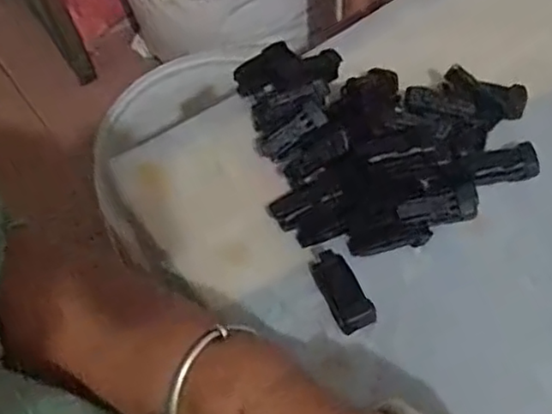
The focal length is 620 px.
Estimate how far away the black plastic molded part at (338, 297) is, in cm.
36.2
